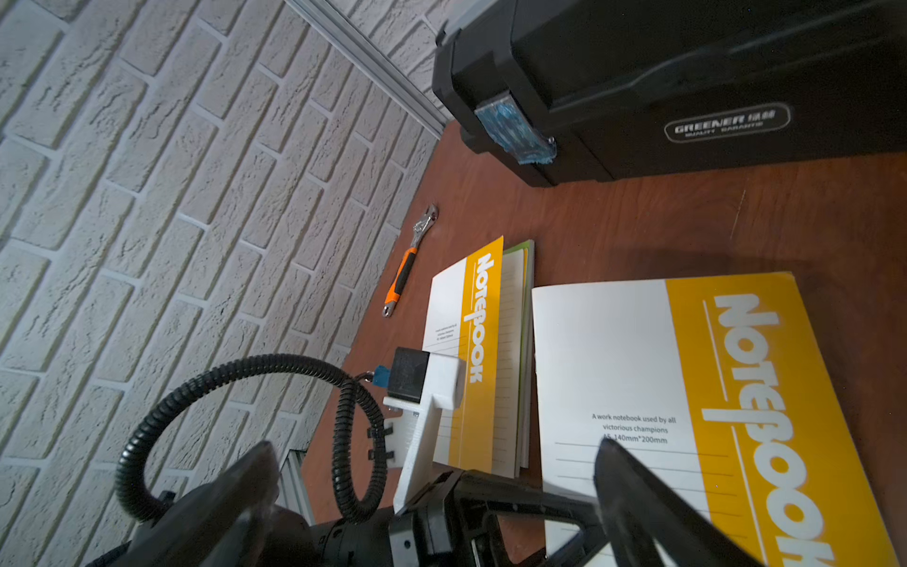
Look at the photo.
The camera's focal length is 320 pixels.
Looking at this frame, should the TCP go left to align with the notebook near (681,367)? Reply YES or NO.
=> NO
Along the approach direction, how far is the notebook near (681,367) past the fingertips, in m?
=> 0.078 meters more.
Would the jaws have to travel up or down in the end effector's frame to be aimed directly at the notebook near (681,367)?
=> It's down in the gripper's frame.
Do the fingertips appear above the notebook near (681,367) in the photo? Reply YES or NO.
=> NO.
